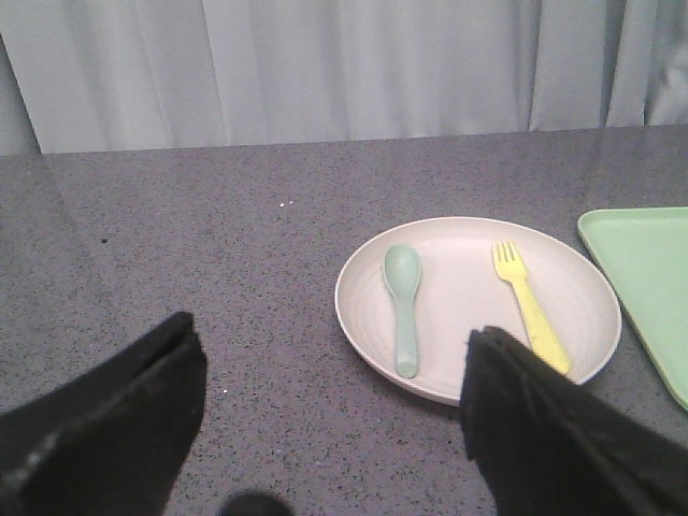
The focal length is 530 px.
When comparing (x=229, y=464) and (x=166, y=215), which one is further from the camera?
(x=166, y=215)

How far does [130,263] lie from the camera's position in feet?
1.837

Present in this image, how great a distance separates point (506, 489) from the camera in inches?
3.66

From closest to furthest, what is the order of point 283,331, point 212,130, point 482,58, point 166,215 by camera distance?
point 283,331 < point 166,215 < point 482,58 < point 212,130

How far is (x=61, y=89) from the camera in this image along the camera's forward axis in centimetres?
76.4

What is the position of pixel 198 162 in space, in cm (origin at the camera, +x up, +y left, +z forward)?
(10.3, 21.1, 76.1)

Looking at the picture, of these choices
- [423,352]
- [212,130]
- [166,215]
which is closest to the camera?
[423,352]

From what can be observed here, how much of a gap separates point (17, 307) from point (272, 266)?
9.64 inches

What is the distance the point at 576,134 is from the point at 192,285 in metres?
0.564

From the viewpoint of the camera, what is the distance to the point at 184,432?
9.7cm

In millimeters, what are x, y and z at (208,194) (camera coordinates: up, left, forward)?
(52, 176, 678)

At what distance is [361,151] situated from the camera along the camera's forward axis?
759 millimetres

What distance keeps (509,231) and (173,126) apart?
0.520 m

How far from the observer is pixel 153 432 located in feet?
0.283

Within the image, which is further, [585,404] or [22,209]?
[22,209]

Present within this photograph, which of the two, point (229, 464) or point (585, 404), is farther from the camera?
point (229, 464)

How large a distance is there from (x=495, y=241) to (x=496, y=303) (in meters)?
0.079

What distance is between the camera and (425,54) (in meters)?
0.719

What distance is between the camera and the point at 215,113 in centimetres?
77.4

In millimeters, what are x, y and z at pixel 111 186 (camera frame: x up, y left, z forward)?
(64, 315, 715)

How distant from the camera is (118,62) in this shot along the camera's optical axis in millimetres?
737

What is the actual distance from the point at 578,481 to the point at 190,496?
325 millimetres

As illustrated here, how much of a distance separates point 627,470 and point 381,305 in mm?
408
